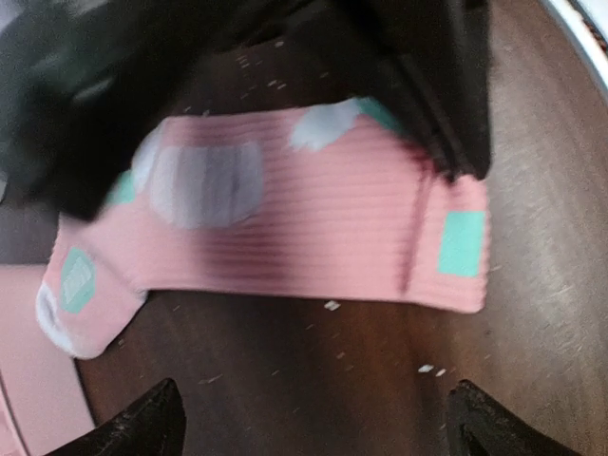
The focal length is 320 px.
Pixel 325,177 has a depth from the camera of 135mm.
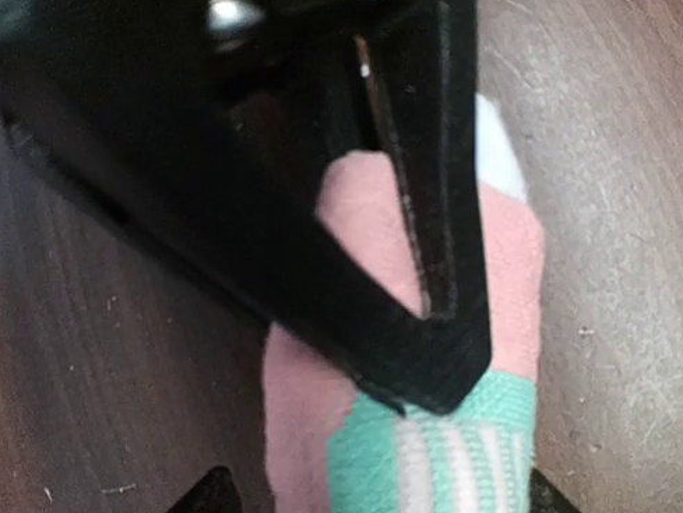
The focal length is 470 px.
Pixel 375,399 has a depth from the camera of 63mm.
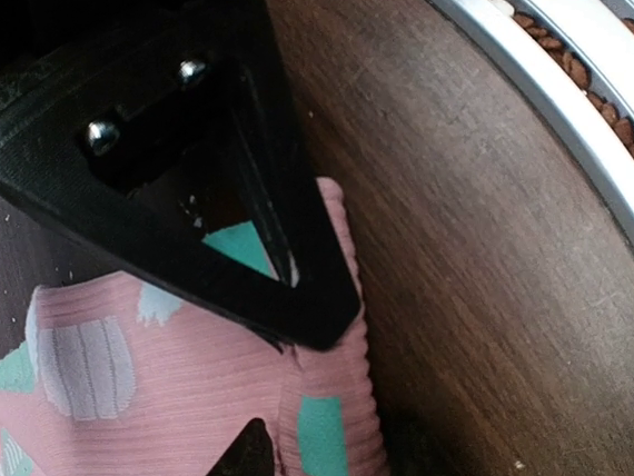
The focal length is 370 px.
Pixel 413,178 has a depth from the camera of 97mm.
